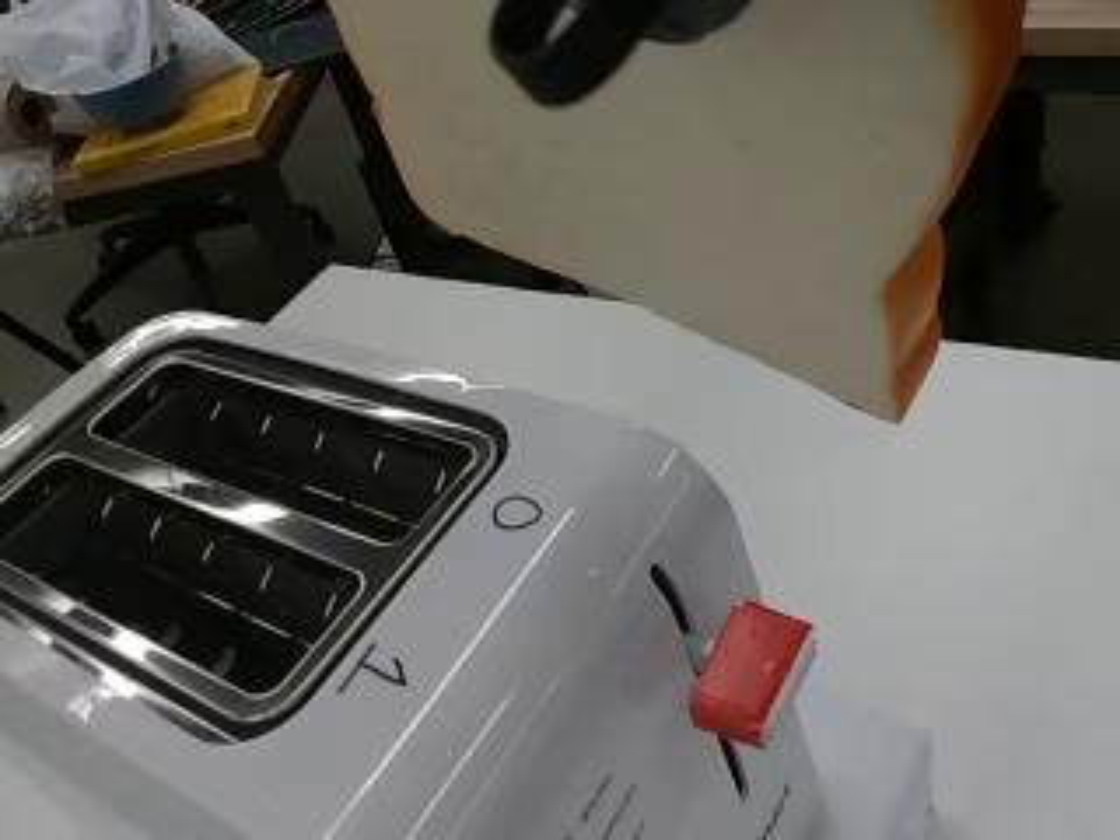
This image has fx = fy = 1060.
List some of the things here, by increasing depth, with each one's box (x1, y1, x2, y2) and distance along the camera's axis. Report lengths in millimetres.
1. white toaster: [0, 315, 819, 840], 304 mm
2. clear plastic bag: [0, 0, 252, 94], 1348 mm
3. blue bowl: [74, 46, 186, 133], 1381 mm
4. yellow book: [74, 66, 262, 175], 1397 mm
5. black office chair: [63, 200, 336, 354], 2564 mm

